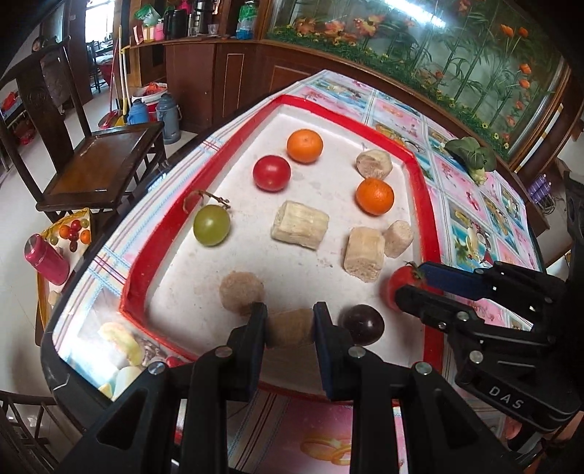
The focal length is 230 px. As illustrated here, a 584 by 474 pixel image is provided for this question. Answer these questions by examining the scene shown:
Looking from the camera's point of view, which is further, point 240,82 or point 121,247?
point 240,82

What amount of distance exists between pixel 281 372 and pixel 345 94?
1.674 feet

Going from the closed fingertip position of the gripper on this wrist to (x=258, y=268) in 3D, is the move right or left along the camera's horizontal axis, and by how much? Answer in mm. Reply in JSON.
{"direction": "left", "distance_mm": 20}

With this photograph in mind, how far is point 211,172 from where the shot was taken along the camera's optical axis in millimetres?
159

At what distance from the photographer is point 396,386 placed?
0.201 ft

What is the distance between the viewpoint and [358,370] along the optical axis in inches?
2.65

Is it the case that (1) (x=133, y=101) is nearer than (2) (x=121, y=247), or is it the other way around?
(2) (x=121, y=247)

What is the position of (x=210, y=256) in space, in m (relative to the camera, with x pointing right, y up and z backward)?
(-0.053, -0.003, -0.146)

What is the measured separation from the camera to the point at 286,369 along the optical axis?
0.399ft

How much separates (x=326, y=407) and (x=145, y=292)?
0.133 meters

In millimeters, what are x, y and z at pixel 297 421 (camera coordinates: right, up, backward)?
(5, -103, -107)

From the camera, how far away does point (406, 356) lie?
5.52 inches

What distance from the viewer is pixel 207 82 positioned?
1008 millimetres

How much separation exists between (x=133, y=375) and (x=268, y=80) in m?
1.465

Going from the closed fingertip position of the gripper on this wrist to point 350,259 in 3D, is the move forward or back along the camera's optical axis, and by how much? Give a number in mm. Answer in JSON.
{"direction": "forward", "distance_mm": 21}

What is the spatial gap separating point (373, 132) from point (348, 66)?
1040 mm

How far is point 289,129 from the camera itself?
243mm

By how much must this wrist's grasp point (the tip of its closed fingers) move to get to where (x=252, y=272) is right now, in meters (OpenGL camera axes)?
(-0.024, 0.021, -0.017)

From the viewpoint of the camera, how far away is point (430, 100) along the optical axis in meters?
0.851

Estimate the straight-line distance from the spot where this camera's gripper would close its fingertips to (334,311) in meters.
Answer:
0.035

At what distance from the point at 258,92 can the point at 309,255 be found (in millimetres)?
1419

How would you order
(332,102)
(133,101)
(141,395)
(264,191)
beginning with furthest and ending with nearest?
(133,101)
(332,102)
(264,191)
(141,395)

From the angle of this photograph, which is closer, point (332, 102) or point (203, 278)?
point (203, 278)

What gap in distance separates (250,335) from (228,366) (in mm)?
18

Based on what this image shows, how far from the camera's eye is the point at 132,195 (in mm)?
148

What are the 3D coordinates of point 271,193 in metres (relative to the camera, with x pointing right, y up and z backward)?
(-0.015, 0.048, -0.184)

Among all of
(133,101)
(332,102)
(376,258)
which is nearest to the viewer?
(376,258)
